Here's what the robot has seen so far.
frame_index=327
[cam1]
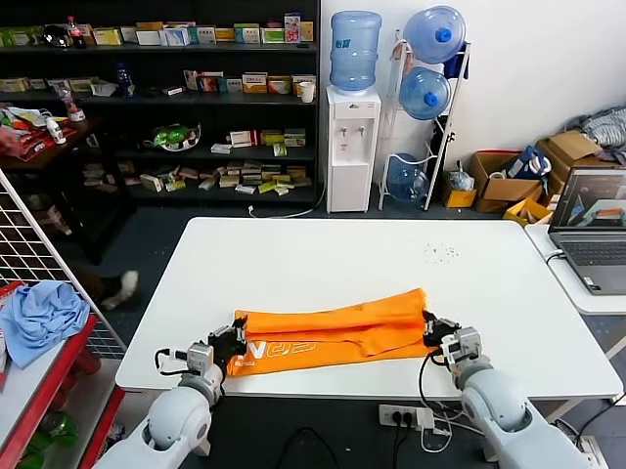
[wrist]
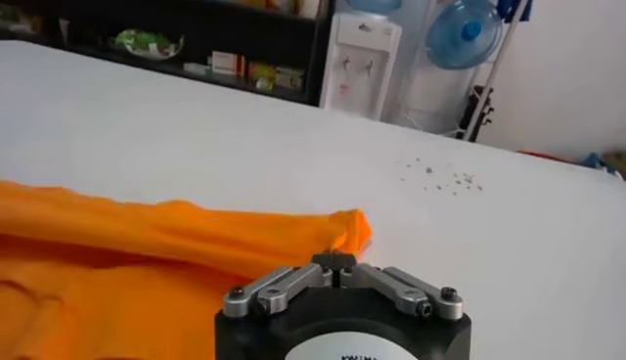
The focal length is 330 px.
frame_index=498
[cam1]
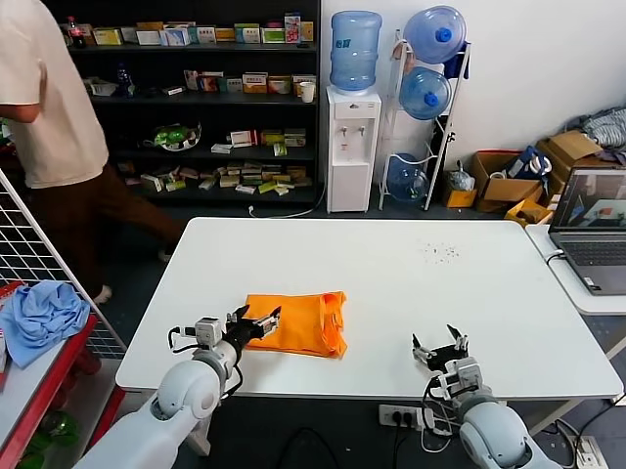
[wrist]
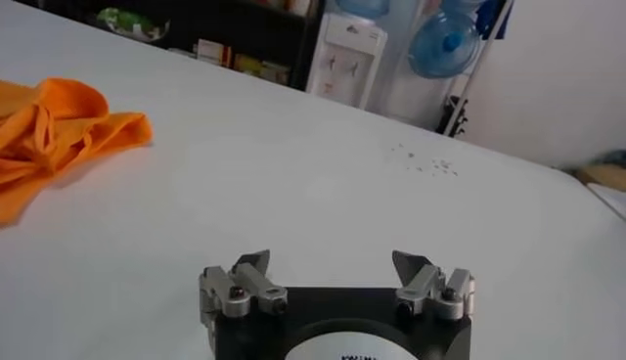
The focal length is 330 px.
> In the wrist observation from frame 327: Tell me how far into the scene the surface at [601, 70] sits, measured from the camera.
Its depth is about 1548 mm.
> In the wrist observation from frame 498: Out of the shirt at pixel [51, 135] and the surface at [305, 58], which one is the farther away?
I'd go with the surface at [305, 58].
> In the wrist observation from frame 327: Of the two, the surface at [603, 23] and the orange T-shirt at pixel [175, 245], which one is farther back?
The surface at [603, 23], I'd say.
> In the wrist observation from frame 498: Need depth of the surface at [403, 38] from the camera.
Roughly 1660 mm from the viewpoint.
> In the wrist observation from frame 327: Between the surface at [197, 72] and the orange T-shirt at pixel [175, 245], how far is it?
About 1657 mm apart.
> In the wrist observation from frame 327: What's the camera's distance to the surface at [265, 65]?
Roughly 1782 mm from the viewpoint.
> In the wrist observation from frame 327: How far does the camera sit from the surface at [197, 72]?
Maybe 1705 mm.
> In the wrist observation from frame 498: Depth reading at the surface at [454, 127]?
Its depth is about 1752 mm.
